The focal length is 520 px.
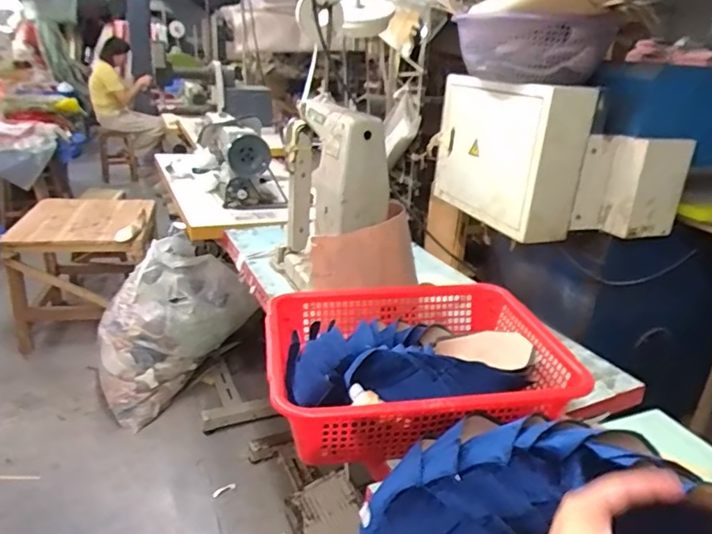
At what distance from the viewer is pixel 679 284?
1.44 m

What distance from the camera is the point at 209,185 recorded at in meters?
1.73

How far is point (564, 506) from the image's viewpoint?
40.3cm

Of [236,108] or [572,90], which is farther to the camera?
[236,108]

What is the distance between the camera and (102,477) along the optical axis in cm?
147.7

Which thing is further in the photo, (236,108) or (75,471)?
(236,108)

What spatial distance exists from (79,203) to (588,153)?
1.98 m

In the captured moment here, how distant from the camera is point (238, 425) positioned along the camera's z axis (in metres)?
1.72

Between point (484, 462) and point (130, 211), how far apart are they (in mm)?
2063

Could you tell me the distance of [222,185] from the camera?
1.65 meters

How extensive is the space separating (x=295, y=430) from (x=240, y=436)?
1.17 m

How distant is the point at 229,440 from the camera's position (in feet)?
5.45

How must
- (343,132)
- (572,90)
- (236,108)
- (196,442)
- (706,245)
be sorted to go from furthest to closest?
(236,108) > (196,442) > (706,245) > (572,90) > (343,132)

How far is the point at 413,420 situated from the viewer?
64.4 centimetres

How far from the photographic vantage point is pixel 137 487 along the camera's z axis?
1468mm

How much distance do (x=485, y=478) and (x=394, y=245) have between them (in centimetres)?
48.6

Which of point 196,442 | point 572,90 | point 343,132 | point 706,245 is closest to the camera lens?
point 343,132

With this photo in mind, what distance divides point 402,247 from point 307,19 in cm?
51.3

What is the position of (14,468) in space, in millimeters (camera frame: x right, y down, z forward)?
(-992, 586, 1511)

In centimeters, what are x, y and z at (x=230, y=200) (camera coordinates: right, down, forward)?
(-37.6, -19.9, 155.6)

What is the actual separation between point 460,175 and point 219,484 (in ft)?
3.74

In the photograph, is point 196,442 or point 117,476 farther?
point 196,442

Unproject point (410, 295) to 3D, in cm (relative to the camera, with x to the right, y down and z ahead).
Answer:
(9.5, 5.0, 90.5)
